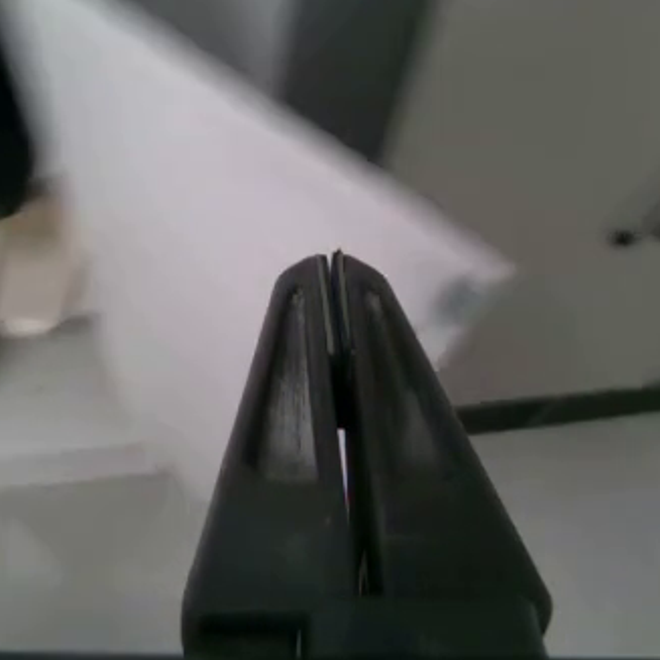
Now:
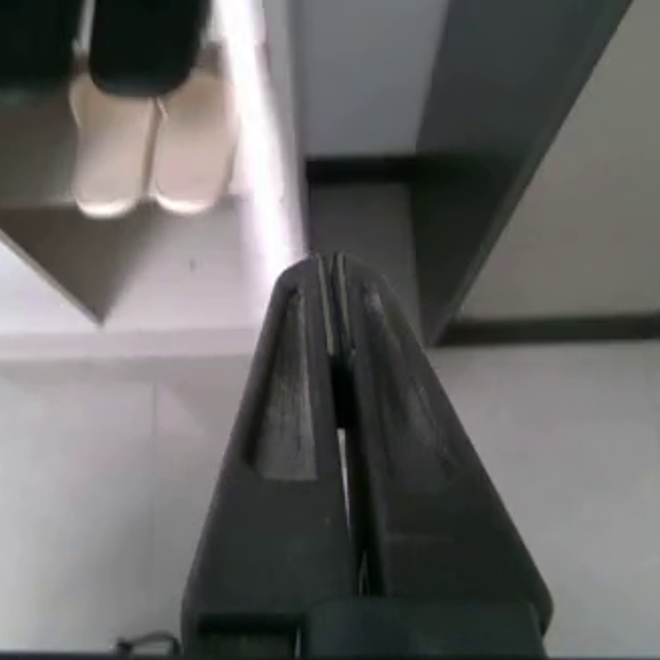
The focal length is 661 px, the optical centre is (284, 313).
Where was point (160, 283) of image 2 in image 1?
[7, 410]
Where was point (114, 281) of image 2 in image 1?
out of view
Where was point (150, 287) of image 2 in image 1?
out of view
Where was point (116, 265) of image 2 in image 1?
out of view
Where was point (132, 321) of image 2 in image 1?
out of view
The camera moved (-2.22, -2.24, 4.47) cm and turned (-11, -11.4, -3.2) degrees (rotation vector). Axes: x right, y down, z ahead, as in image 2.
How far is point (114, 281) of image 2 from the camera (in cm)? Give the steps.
In image 1: out of view, so can't triangulate
Depth: about 95.4 cm
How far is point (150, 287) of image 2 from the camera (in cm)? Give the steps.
In image 1: out of view, so can't triangulate
Depth: about 95.2 cm
